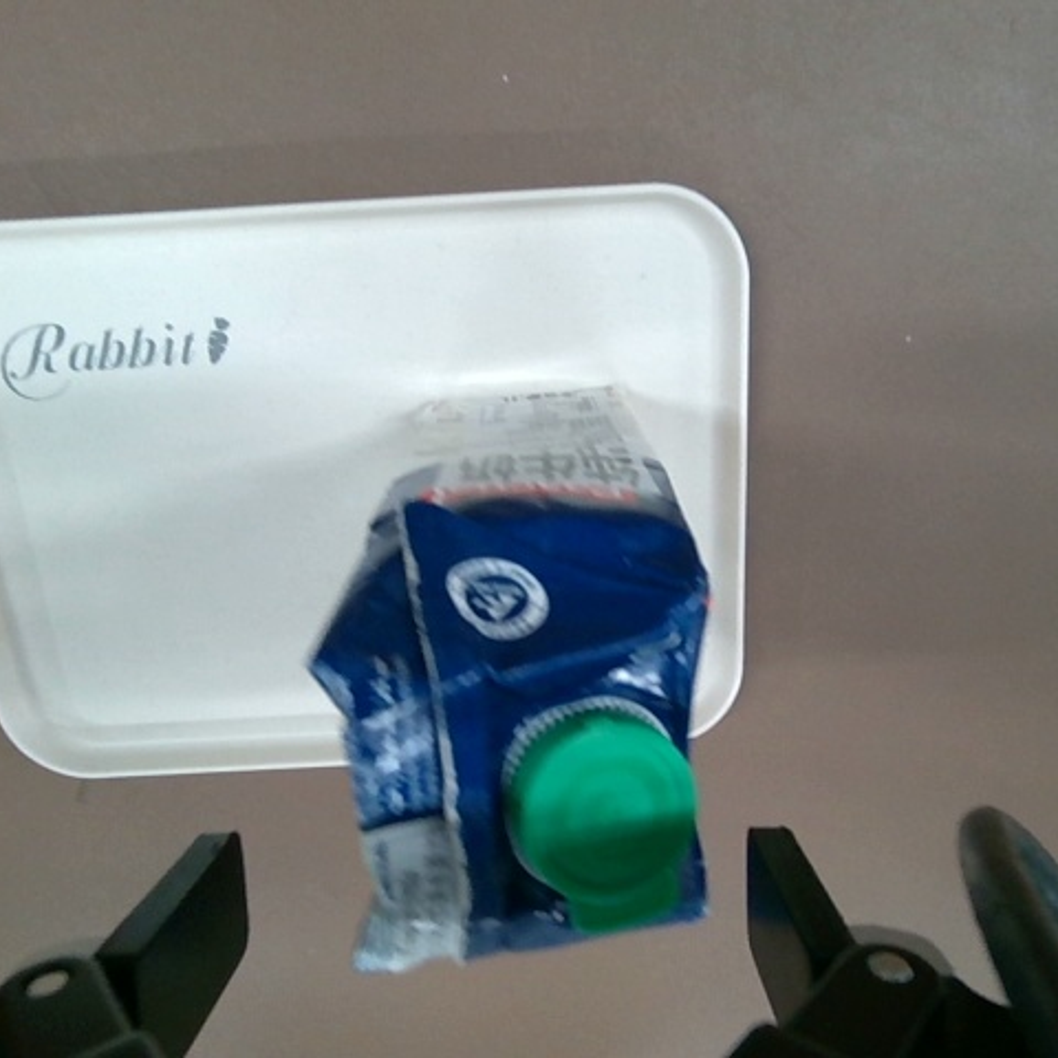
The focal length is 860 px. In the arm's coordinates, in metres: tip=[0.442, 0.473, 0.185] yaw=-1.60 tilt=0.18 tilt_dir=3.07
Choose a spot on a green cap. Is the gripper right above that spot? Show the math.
Green cap: pixel (602, 803)
Where the gripper would land: (495, 843)
Gap right in the image ≈ 0.019 m
Gap up in the image ≈ 0.024 m
Image right, in the arm's axes = (cos(yaw), sin(yaw)) = (cos(-1.60), sin(-1.60)) = (-0.029, -1.000)
Image up, in the arm's axes = (-sin(yaw), cos(yaw)) = (1.000, -0.029)
Move = gap right · image right + gap up · image up = 0.019 · (-0.029, -1.000) + 0.024 · (1.000, -0.029) = (0.023, -0.020) m
New position = tip + move = (0.442, 0.473) + (0.023, -0.020) = (0.465, 0.453) m
Length of the move = √(0.023² + (-0.020)²) = 0.030 m
Lined up (within 0.02 m)? 0.030 ≥ 0.02, so no
